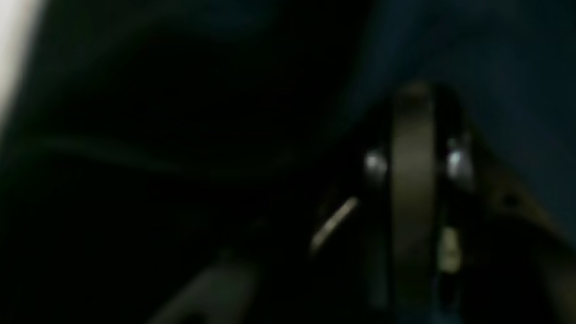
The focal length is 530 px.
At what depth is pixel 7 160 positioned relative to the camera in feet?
0.388

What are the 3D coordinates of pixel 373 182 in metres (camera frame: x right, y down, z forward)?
(0.016, 0.004, 0.096)

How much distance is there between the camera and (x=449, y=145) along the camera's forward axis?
97 mm

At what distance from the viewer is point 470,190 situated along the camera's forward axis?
0.283 ft

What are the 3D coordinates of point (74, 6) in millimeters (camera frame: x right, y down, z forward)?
(-42, -32, 119)

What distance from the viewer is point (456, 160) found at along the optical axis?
0.094m

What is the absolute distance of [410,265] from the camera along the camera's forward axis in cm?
9.7

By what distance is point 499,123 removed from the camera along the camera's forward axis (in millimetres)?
123

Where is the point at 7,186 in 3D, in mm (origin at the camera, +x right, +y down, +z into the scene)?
(-52, 5, 117)

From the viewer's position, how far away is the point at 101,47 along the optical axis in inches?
4.56

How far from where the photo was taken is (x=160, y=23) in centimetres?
11.6

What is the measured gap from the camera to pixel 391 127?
0.100 m
